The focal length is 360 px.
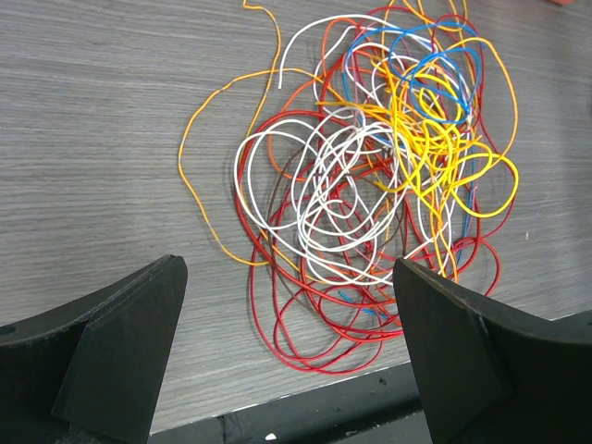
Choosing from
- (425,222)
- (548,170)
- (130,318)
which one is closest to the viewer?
(130,318)

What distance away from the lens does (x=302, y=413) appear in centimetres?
28.1

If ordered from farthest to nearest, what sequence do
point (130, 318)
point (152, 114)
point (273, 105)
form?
point (273, 105) → point (152, 114) → point (130, 318)

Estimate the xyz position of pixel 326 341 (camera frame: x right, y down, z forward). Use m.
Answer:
(0.023, 0.090, 0.276)

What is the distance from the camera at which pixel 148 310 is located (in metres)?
0.11

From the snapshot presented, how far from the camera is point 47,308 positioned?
0.20 meters

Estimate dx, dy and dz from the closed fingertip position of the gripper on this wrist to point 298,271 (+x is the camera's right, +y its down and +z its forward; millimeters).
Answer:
(4, 17, 120)

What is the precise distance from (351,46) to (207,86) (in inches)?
4.95

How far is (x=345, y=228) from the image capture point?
28.9 cm

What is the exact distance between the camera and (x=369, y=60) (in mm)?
313

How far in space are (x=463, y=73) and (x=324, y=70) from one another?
172mm

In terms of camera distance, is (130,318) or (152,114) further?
(152,114)

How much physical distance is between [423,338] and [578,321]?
45.2 centimetres

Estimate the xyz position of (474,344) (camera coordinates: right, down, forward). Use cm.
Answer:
(4.2, 2.8, 8.4)

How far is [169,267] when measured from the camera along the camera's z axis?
0.13 m

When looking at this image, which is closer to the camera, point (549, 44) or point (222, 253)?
point (222, 253)

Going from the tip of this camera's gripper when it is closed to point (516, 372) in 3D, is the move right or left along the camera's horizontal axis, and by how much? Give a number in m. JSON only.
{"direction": "right", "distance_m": 0.046}

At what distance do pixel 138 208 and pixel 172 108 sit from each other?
0.233ft

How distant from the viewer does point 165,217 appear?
0.23 m

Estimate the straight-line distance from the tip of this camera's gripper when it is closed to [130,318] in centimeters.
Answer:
6.5

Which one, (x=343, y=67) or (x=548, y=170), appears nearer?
(x=343, y=67)

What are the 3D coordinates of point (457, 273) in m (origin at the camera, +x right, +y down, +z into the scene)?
(0.143, 0.044, 0.323)

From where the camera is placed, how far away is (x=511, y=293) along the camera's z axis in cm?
37.0

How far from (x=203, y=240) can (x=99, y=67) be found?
127 millimetres

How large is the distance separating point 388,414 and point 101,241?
0.26 metres

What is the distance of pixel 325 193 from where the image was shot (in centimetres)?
25.7

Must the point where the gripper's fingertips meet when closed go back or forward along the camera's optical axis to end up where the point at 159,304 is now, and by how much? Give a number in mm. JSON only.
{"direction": "back", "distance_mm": 28}
